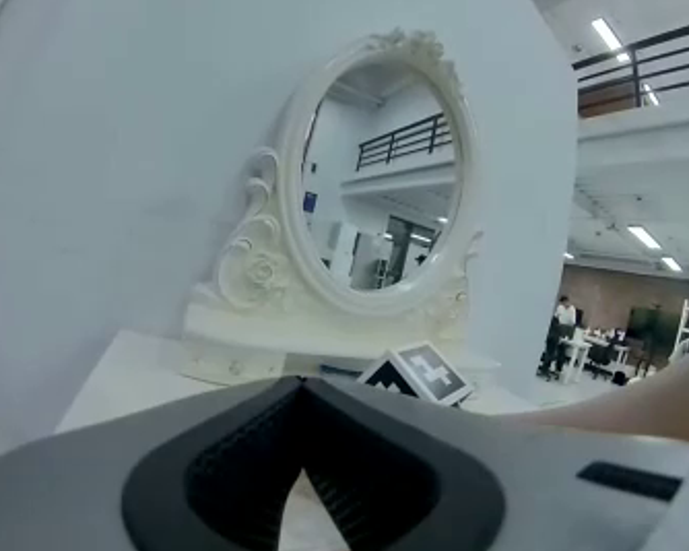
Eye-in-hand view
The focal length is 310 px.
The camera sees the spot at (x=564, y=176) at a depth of 42.0 in.
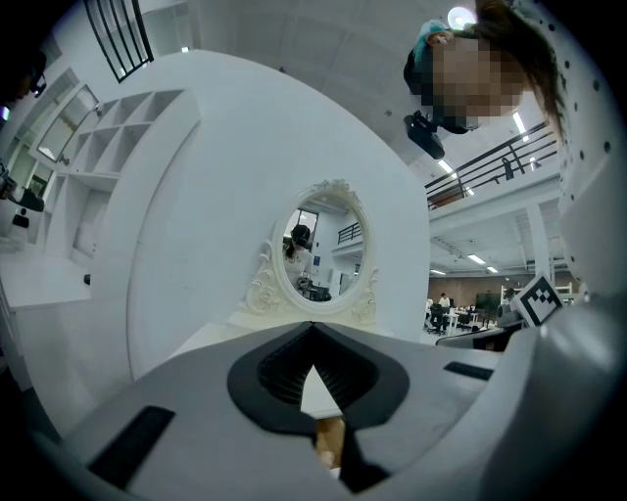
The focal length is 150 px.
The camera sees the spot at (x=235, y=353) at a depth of 2.5 in.
